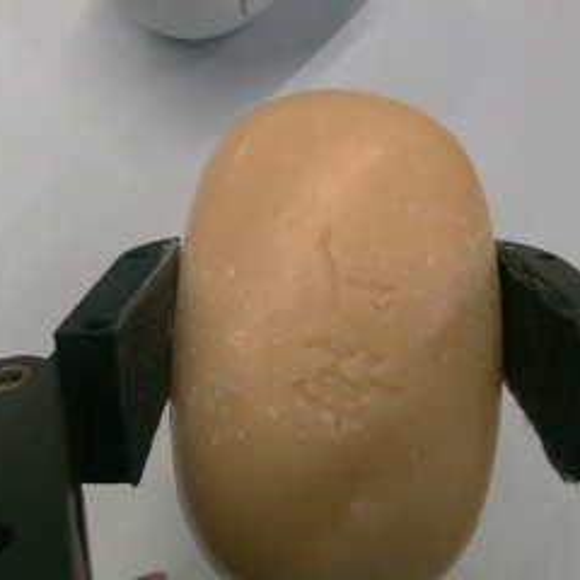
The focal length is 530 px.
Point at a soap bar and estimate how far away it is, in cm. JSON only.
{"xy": [334, 390], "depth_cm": 7.6}
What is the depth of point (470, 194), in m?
0.090
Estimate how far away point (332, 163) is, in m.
0.083
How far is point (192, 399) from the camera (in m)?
0.080
